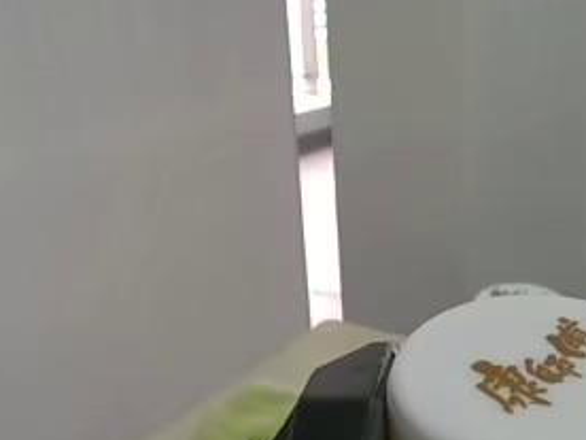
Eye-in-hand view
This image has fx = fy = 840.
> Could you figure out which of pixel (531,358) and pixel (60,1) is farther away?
I'd go with pixel (60,1).
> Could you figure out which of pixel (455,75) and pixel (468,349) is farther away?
I'd go with pixel (455,75).
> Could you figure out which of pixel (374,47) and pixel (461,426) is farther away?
I'd go with pixel (374,47).
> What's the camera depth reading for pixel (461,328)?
About 8.7 centimetres from the camera.
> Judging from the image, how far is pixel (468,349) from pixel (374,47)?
~92.4 centimetres
